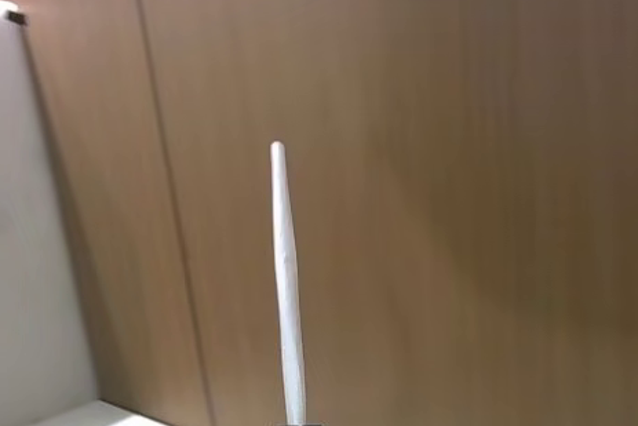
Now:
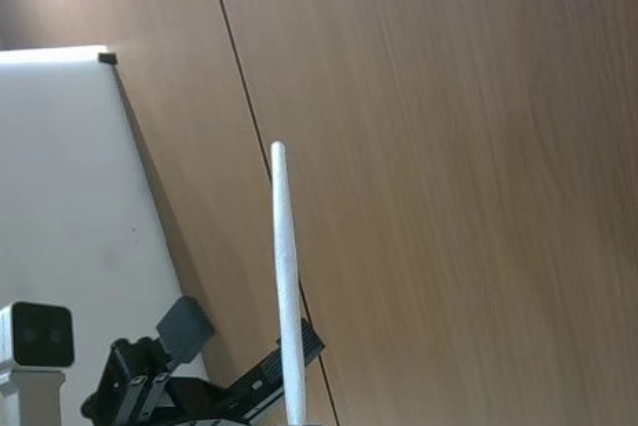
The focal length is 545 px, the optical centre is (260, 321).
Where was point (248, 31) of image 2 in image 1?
[159, 17]
